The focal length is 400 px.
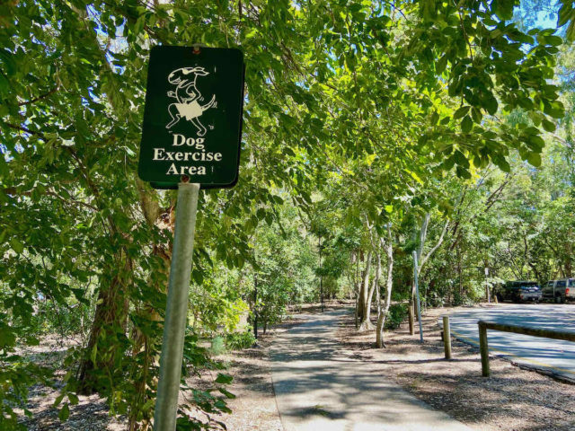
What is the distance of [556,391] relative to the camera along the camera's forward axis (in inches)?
278

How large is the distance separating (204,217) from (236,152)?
2391mm

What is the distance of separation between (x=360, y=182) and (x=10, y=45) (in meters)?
3.31

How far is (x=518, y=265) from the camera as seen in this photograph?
38969 mm

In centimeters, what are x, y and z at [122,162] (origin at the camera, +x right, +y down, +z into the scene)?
(-116, -37, 279)

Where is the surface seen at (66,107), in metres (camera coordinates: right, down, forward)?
(-1.83, -0.90, 3.30)

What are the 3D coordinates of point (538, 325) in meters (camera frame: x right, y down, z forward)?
(8.90, 3.90, 14.09)

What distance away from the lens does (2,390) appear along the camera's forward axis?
221 centimetres

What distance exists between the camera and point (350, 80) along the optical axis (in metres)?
4.65

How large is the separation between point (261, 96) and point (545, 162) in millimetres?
25655

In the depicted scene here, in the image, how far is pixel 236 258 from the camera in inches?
121

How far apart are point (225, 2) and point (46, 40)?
1561 millimetres

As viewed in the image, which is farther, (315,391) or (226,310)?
(315,391)

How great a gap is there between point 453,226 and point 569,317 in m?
8.55

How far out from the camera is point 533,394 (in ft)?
23.0

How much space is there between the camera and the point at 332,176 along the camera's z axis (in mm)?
6602

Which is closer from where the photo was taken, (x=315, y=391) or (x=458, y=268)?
(x=315, y=391)

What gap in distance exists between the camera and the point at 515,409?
636cm

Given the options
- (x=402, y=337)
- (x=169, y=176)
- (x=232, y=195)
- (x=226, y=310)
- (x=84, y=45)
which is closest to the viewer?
(x=169, y=176)

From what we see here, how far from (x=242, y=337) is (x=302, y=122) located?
1087 centimetres

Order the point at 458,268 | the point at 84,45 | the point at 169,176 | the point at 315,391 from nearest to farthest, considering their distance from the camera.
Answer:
the point at 169,176
the point at 84,45
the point at 315,391
the point at 458,268

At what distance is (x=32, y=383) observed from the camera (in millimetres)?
2324

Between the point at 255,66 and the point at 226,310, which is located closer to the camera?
the point at 255,66
